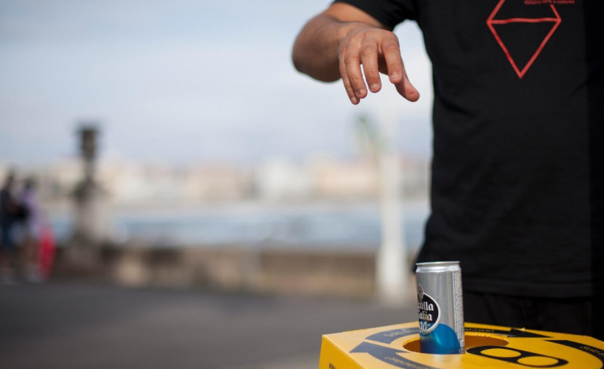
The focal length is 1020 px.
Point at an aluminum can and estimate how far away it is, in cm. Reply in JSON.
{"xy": [440, 308], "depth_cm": 135.1}
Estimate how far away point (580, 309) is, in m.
1.550
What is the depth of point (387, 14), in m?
1.723
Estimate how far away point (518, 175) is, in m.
1.590
